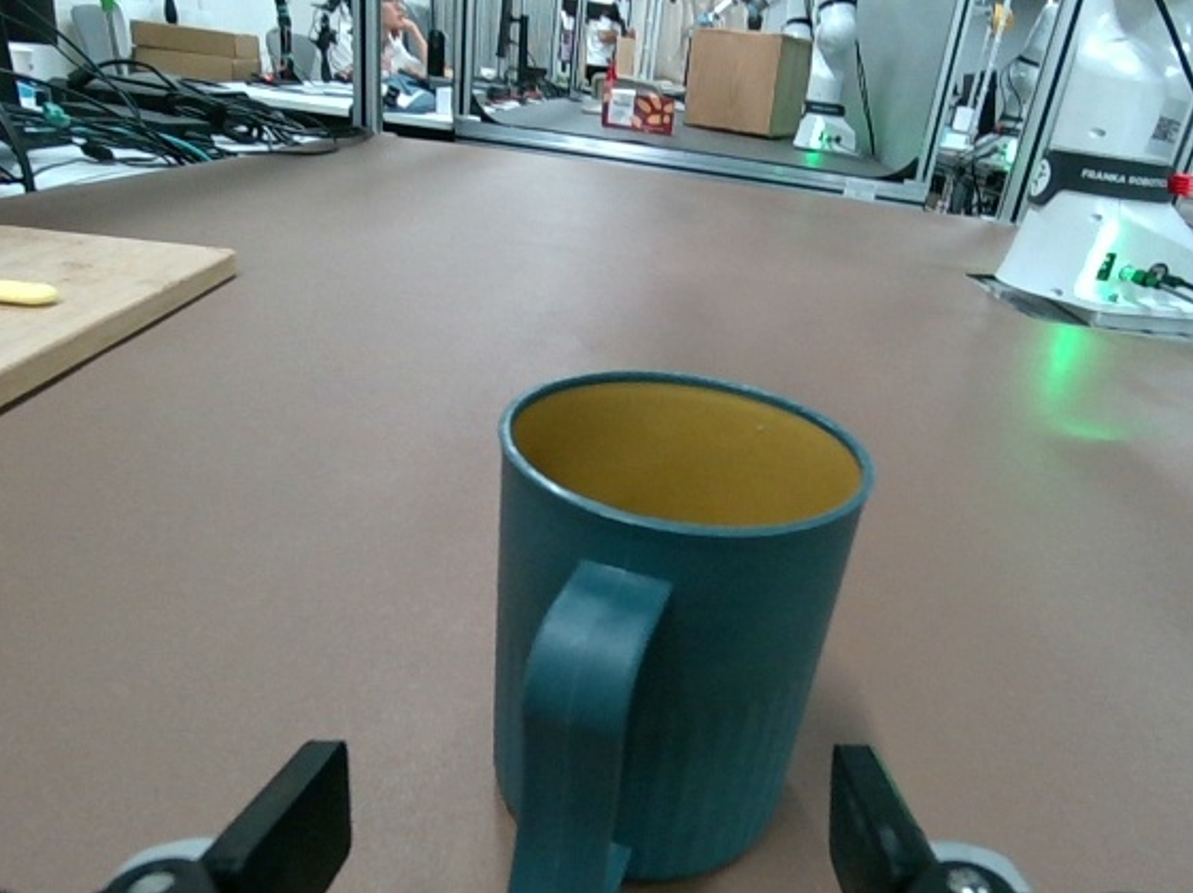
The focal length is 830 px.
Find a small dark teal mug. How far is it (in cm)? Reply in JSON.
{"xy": [607, 777], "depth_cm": 13.6}
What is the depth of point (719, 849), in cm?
18.8
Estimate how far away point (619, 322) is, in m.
0.596
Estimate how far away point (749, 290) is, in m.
0.740
